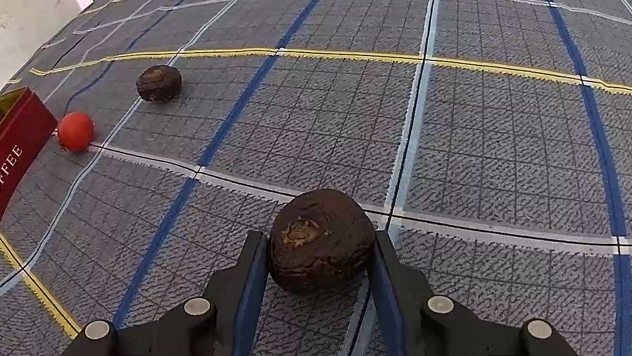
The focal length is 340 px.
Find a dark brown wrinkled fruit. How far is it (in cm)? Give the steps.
Position in the image: (320, 237)
Endpoints: (271, 241), (373, 241)
Size in pixels = 373 - 271 = 102 px
Physical size ≈ 3.4 cm
Depth = focal length · physical size / size in pixels = 340 · 3.4 / 102 = 11.3 cm
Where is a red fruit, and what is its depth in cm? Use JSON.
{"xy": [74, 129], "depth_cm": 20.9}
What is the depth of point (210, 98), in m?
0.220
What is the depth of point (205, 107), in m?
0.215
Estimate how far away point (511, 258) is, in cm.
11.2
